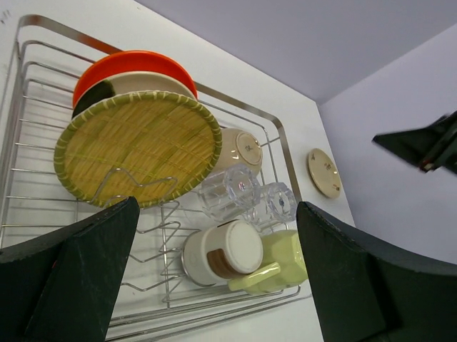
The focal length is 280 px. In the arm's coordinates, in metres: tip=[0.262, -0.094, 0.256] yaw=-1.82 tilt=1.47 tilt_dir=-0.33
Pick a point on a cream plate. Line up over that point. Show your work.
Cream plate: at (132, 80)
Where the gripper would land: (77, 275)
Gap right in the image ≈ -0.034 m (measured in the arm's xy plane; from this camera angle, the point appears right of the landing spot)
Gap up in the image ≈ 0.174 m
Image right, in the arm's axes = (cos(yaw), sin(yaw)) = (cos(-1.82), sin(-1.82)) = (-0.247, -0.969)
Image up, in the arm's axes = (-sin(yaw), cos(yaw)) = (0.969, -0.247)
Move = gap right × image right + gap up × image up = -0.034 × (-0.247, -0.969) + 0.174 × (0.969, -0.247) = (0.177, -0.010) m
Target = tip + move = (0.262, -0.094) + (0.177, -0.010) = (0.439, -0.104) m
Distance to move = √(0.177² + (-0.010)²) = 0.177 m
Lined up already (within 0.02 m)? 0.177 ≥ 0.02, so no
